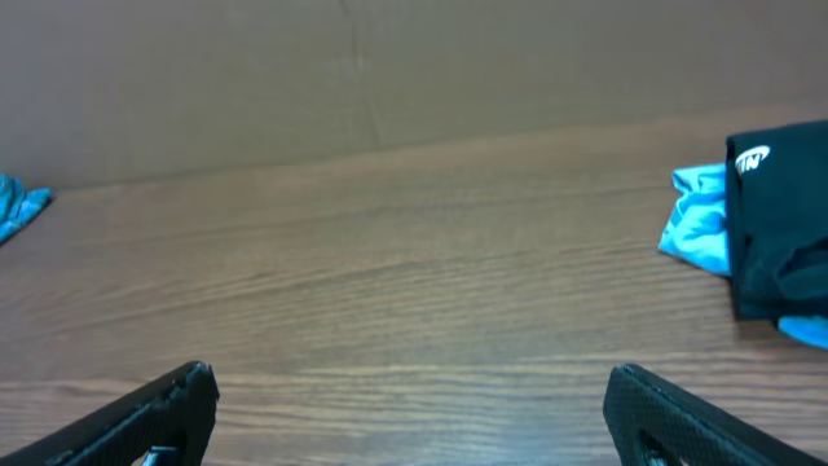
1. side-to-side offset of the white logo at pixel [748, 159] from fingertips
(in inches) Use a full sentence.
With respect to the gripper tips, the lateral displacement of the white logo at pixel [748, 159] is 10.7 in right.
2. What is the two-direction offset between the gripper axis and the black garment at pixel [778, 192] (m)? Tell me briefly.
You'd move 0.271 m right and 0.030 m down.
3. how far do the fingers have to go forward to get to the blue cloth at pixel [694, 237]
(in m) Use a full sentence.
The along-axis distance from the fingertips to the blue cloth at pixel [694, 237] works out to 0.248 m.
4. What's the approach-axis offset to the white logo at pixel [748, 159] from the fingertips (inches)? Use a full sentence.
To be level with the white logo at pixel [748, 159], the gripper must still advance 10.2 in.
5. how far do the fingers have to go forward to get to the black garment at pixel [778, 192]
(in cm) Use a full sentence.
Moving straight along its axis, the tool tip reaches the level of the black garment at pixel [778, 192] after 22.2 cm.
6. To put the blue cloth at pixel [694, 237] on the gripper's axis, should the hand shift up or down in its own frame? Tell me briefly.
The gripper should go down.
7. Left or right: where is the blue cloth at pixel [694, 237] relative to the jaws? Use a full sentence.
The side of the gripper that the blue cloth at pixel [694, 237] is on is the right.
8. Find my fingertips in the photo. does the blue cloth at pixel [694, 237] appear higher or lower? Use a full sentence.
The blue cloth at pixel [694, 237] is higher in the photo.
